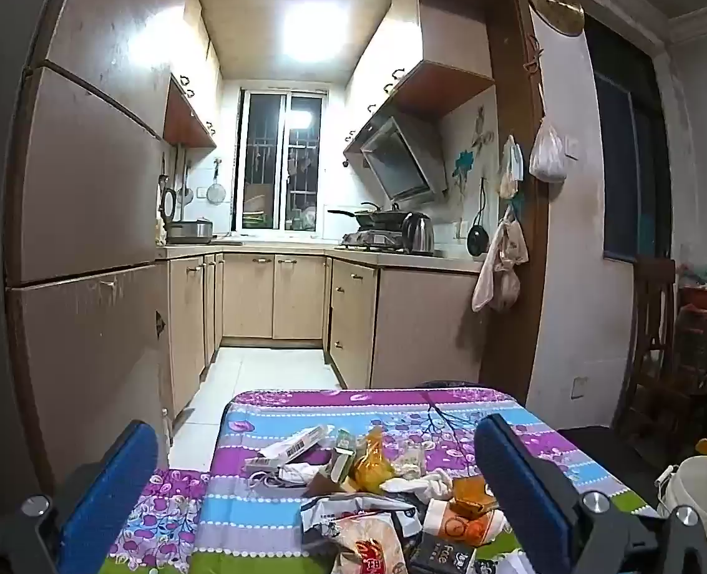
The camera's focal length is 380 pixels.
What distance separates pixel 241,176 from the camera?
3.20 meters.
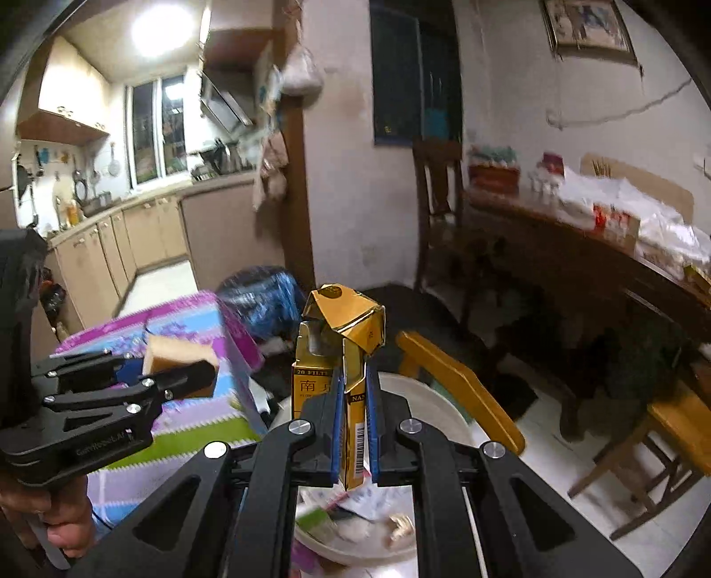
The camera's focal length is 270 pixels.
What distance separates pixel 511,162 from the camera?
1.31 meters.
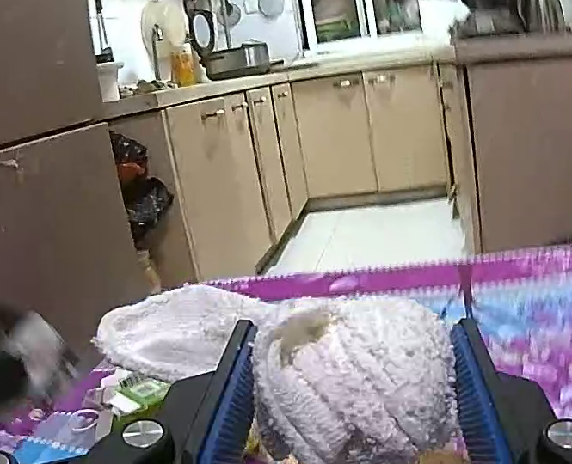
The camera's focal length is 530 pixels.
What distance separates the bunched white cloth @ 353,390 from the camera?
0.11 meters.
